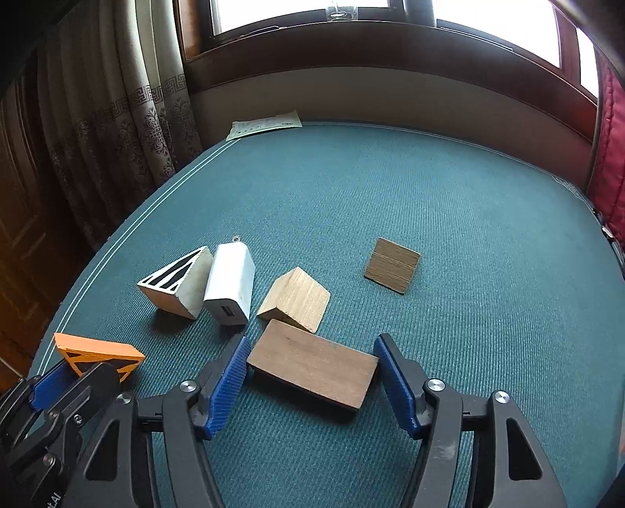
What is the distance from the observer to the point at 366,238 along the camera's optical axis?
0.179 meters

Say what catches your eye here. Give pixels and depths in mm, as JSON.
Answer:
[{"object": "brown wooden slab", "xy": [314, 361], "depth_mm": 107}]

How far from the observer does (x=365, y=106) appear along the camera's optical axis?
1.326ft

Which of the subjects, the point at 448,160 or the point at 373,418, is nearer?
the point at 373,418

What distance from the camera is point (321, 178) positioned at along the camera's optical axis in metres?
0.245

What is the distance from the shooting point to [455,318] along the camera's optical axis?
12.9cm

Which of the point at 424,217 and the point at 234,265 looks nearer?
the point at 234,265

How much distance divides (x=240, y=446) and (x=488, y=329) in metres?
0.158

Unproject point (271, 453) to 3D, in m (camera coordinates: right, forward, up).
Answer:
(-0.021, 0.091, -0.087)

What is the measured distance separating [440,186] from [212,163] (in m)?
0.318

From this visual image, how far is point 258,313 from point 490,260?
0.179 meters

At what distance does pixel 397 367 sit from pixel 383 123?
0.453m

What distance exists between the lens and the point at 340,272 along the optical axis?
0.526ft

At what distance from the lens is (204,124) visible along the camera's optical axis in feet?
1.741

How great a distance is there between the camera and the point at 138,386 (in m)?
0.112

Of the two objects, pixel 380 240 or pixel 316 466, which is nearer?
pixel 316 466

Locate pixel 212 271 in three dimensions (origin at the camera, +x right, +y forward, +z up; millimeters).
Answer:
(-59, 131, 1)

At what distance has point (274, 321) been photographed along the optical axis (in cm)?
12.1
